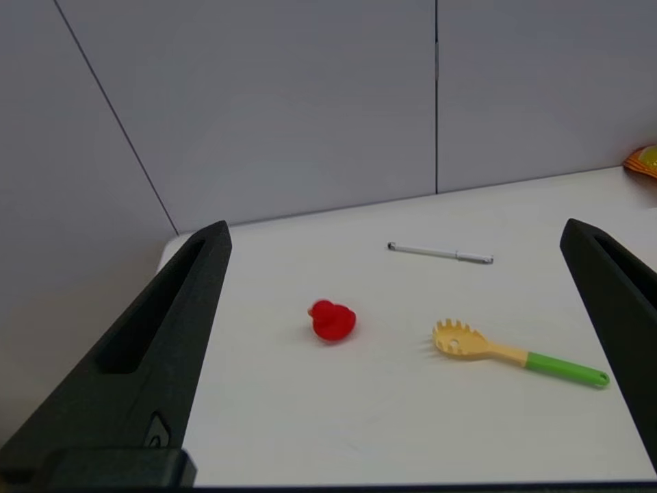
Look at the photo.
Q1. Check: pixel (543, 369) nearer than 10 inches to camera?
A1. no

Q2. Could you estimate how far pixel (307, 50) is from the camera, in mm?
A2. around 520 millimeters

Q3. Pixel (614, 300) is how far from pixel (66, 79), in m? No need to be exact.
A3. around 0.60 meters

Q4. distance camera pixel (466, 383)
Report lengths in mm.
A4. around 434 millimeters

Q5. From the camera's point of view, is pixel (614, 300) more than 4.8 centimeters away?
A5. yes

